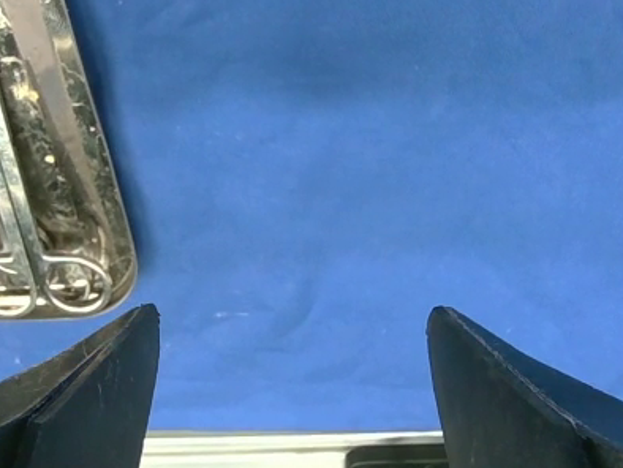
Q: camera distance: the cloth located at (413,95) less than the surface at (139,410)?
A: No
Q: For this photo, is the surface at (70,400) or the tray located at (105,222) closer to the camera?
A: The surface at (70,400)
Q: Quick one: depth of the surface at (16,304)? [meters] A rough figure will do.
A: Around 0.24 m
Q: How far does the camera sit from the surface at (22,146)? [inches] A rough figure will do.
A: Around 8 in
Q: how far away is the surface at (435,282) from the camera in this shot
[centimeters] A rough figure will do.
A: Around 25 cm
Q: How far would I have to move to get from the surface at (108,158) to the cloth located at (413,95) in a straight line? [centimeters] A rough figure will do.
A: Around 10 cm
